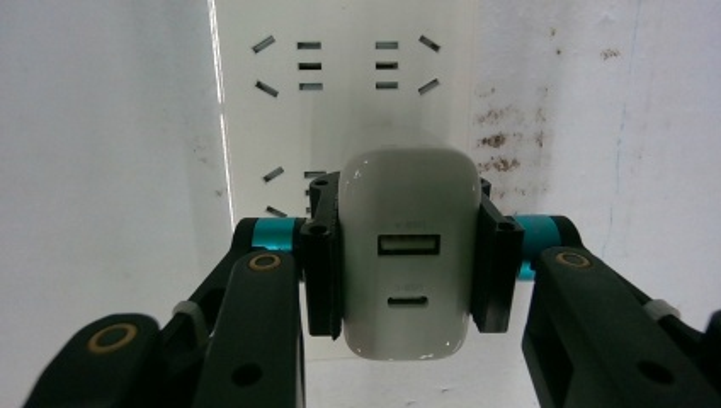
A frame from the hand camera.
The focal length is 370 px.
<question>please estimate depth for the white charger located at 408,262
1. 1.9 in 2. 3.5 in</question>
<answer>2. 3.5 in</answer>
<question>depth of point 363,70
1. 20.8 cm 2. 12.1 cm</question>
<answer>2. 12.1 cm</answer>
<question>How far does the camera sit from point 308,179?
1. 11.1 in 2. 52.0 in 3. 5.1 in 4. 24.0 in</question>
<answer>3. 5.1 in</answer>
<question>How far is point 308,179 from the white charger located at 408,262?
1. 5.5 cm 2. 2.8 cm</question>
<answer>1. 5.5 cm</answer>
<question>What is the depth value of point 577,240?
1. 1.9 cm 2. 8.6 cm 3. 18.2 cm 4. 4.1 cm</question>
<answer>2. 8.6 cm</answer>
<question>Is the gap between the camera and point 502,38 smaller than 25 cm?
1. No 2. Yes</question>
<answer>2. Yes</answer>
